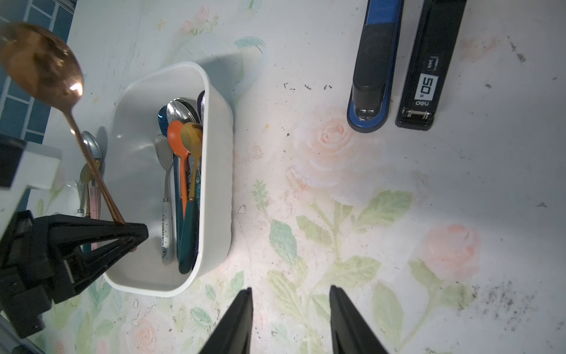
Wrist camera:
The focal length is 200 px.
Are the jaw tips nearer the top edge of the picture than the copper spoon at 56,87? No.
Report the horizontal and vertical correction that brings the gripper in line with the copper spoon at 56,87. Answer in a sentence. You point straight at the copper spoon at 56,87 after moving 19.0 cm to the left and 7.9 cm up.
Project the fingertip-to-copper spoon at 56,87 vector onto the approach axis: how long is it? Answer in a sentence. The forward offset of the copper spoon at 56,87 from the gripper's fingertips along the tool axis is 11.4 cm.
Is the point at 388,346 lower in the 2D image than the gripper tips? Yes.
